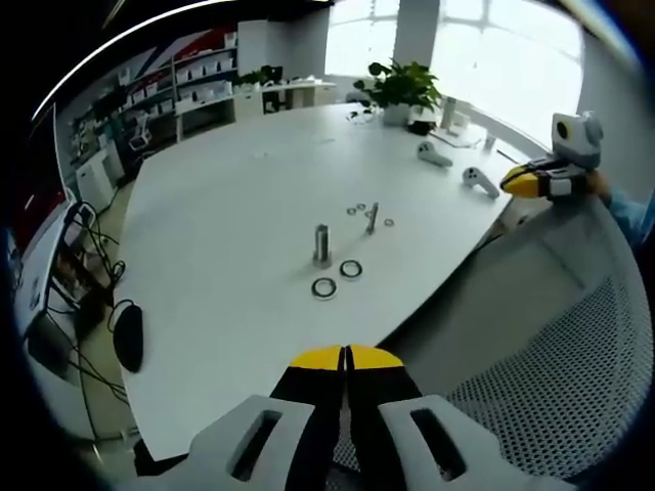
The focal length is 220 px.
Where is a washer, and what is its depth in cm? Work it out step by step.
Position in the image: (323, 283)
Edge pixels: (311, 288), (337, 288)
Size in pixels = 337 - 311 = 26 px
True size ≈ 3.7 cm
Depth = focal length × true size / size in pixels = 220 × 3.7 / 26 = 31.3 cm
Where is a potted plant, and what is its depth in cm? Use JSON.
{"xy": [401, 87], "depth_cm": 76.1}
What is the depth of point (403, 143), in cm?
74.2
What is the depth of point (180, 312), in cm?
25.3
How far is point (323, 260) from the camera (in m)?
0.324
